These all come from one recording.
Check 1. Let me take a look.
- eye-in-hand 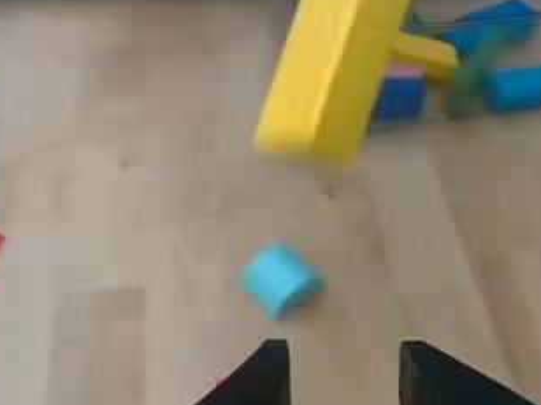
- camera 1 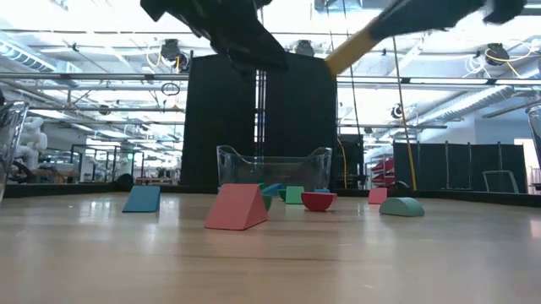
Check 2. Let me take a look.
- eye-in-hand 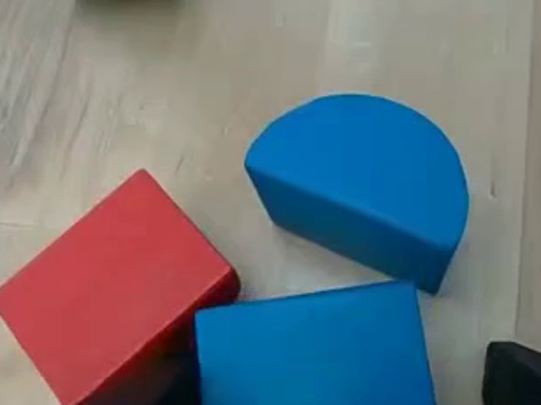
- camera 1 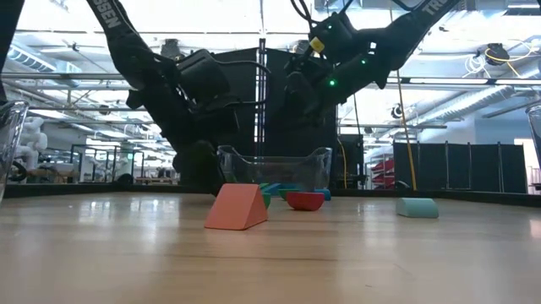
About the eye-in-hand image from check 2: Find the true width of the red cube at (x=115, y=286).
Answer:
1.4 inches
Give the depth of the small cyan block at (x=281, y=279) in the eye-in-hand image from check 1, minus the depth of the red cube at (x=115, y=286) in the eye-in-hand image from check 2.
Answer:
8.0 inches
